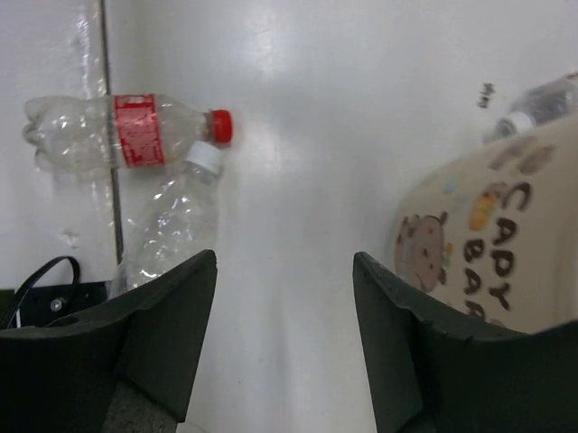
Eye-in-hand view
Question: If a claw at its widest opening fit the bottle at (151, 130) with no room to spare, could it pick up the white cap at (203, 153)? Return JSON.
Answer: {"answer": "yes"}

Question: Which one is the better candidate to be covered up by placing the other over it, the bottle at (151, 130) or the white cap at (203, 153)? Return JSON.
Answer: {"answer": "the white cap"}

